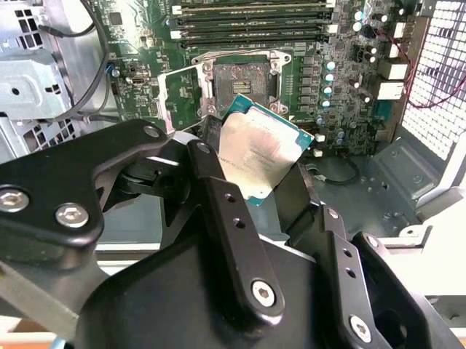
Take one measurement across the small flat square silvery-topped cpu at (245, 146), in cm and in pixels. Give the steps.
Actual span ≈ 4.2 cm
Edge pixels: (220, 131), (287, 172)
Span in pixels = √((287 - 220)² + (172 - 131)²) = 79 px
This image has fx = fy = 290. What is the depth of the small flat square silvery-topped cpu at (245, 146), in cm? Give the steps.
Distance = focal length × actual span / span in pixels = 290 × 4.2 / 79 = 15.4 cm
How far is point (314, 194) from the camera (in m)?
0.131
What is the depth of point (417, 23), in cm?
25.9
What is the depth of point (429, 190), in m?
0.224
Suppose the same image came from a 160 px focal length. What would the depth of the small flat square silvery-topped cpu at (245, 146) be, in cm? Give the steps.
Distance = focal length × actual span / span in pixels = 160 × 4.2 / 79 = 8.5 cm
